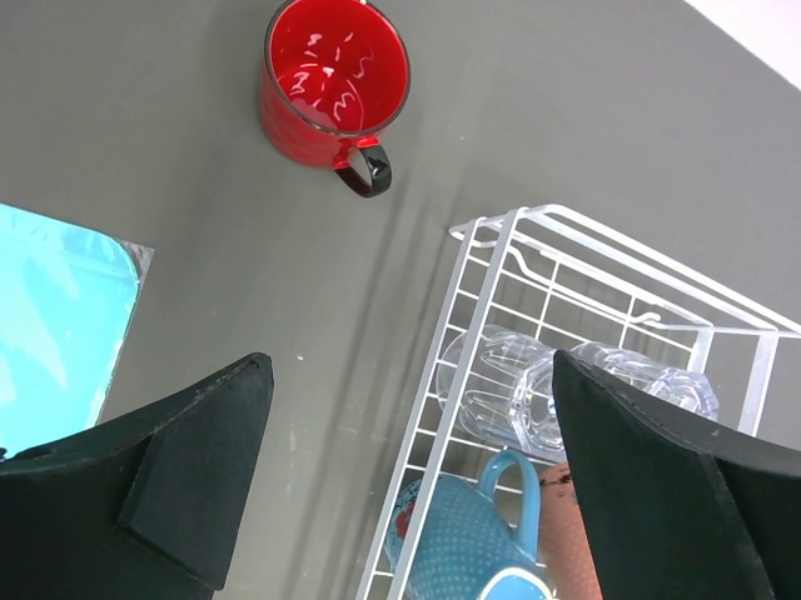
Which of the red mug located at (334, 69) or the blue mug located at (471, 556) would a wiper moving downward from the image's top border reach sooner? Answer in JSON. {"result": "the red mug"}
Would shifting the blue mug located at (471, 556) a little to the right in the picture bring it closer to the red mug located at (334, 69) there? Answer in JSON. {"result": "no"}
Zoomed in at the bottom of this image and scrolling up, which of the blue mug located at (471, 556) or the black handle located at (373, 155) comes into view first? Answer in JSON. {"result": "the blue mug"}
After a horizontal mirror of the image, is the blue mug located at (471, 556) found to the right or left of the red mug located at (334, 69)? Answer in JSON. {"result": "left"}
